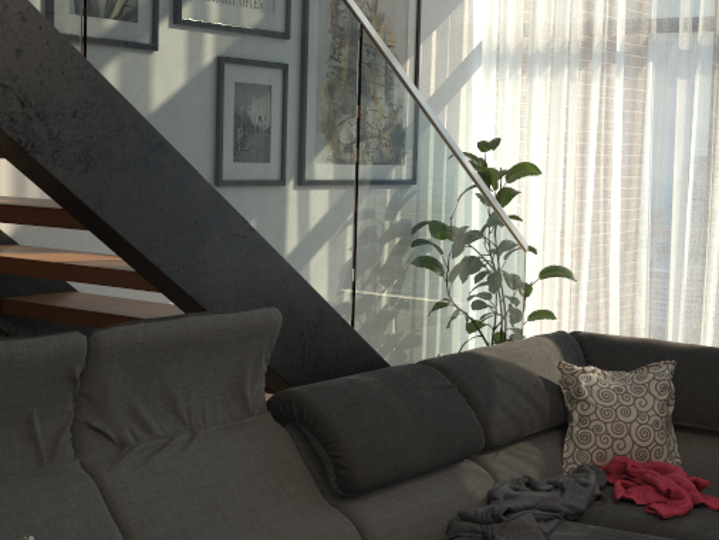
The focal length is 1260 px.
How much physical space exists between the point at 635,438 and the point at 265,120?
1546 mm

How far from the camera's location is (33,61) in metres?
2.70

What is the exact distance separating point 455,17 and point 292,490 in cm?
366

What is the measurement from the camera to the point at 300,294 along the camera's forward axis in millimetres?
3498

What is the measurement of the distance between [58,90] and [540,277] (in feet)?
11.9

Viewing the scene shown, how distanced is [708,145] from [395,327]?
7.77ft

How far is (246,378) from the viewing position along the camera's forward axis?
3160 mm

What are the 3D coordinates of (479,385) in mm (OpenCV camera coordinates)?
(358, 345, 3752)

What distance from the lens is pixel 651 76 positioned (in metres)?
5.91

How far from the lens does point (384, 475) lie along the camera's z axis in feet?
10.6

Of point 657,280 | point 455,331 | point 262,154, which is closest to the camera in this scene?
point 262,154

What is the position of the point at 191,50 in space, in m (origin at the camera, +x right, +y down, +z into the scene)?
(-0.42, -0.55, 3.14)

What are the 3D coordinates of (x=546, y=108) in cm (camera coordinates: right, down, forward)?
(91, -79, 611)

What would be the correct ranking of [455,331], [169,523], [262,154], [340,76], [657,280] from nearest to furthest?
[169,523], [262,154], [340,76], [455,331], [657,280]

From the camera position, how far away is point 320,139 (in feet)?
11.8

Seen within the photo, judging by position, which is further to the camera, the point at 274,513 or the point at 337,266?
the point at 337,266

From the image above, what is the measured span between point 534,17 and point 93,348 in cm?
394

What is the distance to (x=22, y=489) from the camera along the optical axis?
257 cm

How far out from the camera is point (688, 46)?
5.65 m

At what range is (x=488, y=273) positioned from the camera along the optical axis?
440 cm

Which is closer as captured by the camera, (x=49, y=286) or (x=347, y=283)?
(x=347, y=283)

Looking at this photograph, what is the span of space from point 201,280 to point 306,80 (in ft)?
2.29

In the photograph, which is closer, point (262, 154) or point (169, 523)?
point (169, 523)
